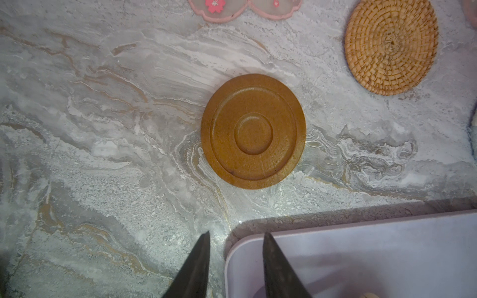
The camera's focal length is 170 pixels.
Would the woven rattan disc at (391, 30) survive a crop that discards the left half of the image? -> Yes.
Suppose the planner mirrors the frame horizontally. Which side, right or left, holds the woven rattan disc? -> Left.
